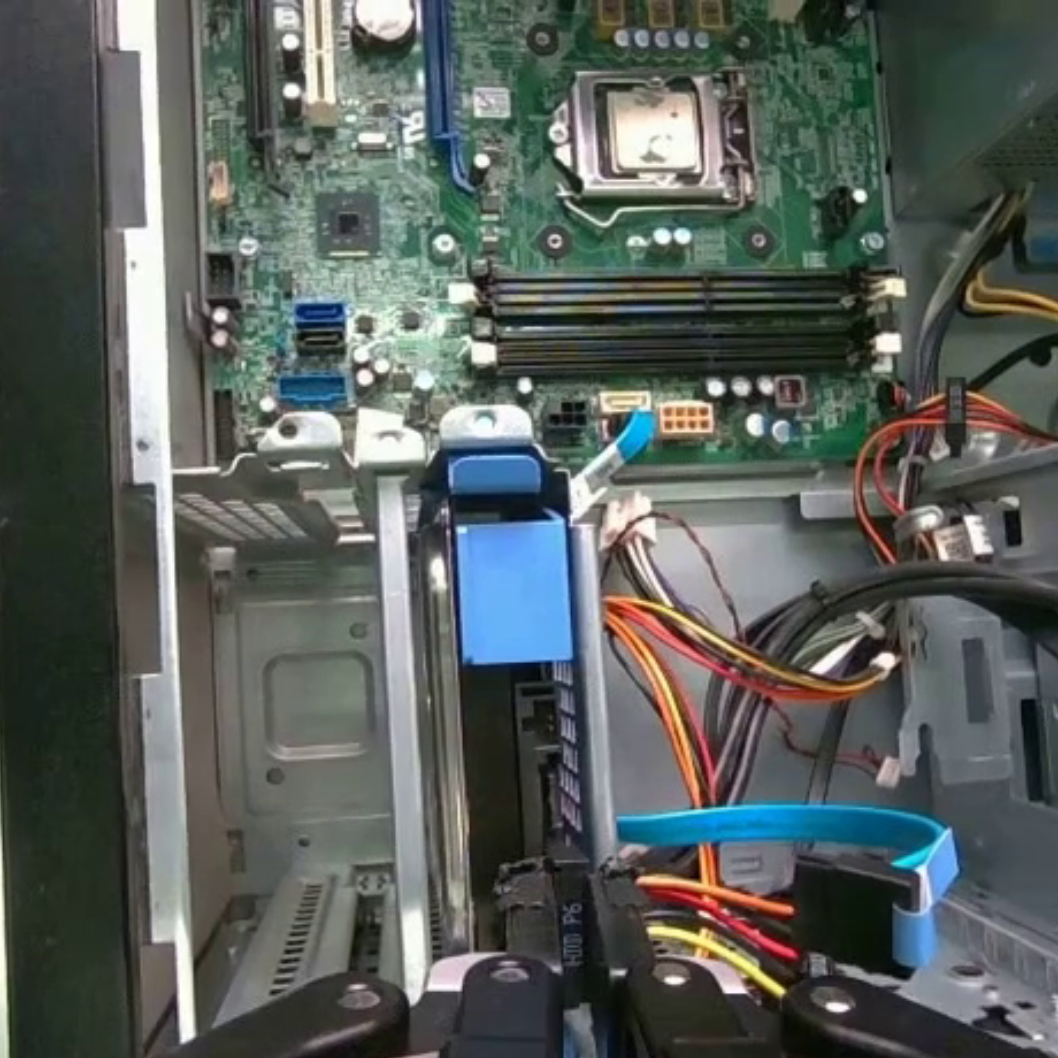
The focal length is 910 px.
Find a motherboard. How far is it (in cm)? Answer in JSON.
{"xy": [585, 212], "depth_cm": 32.8}
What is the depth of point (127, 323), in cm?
15.8
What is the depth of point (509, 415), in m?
0.173
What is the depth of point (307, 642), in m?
0.322
